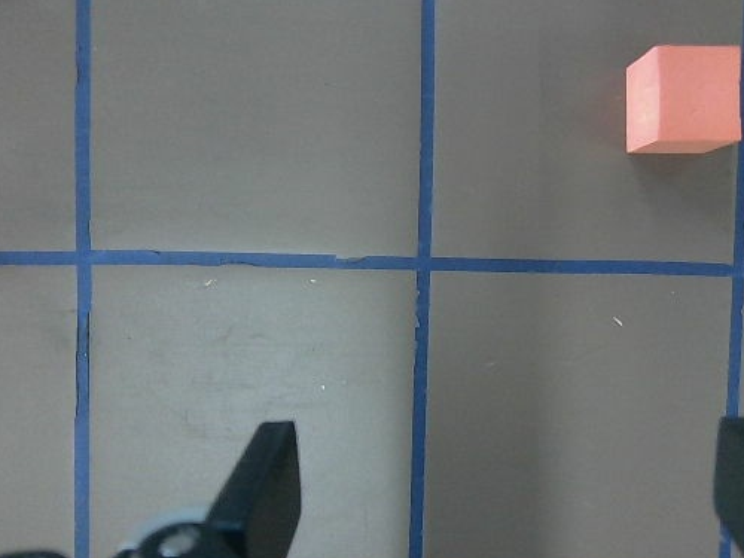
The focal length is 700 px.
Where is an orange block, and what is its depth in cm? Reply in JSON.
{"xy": [683, 88], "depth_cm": 45.8}
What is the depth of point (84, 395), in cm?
49.4
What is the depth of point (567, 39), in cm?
51.1
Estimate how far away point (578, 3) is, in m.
0.510
